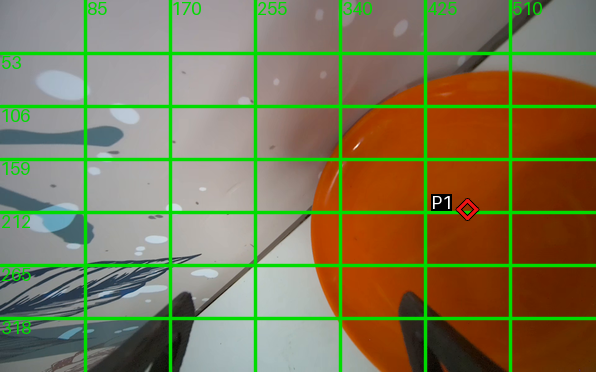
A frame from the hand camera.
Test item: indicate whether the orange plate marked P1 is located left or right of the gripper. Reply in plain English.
Right!
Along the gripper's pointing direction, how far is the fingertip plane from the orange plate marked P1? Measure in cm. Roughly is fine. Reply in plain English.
Still 3cm.
